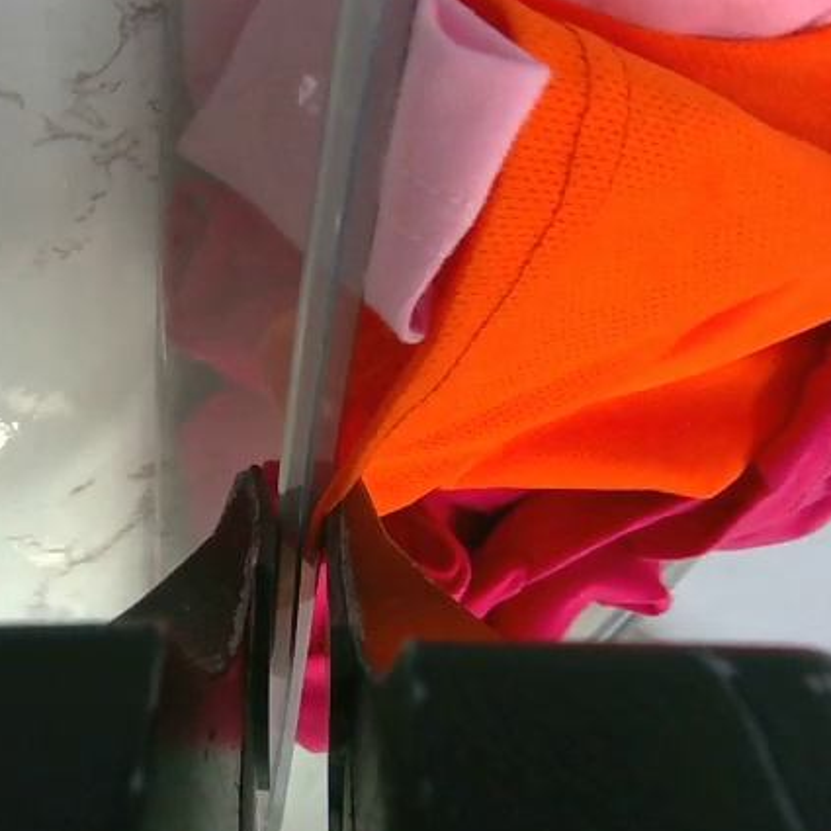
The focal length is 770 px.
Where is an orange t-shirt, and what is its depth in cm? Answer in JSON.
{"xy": [697, 196], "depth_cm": 13.8}
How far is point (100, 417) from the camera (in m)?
0.199
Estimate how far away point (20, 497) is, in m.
0.194
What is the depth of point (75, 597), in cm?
22.6
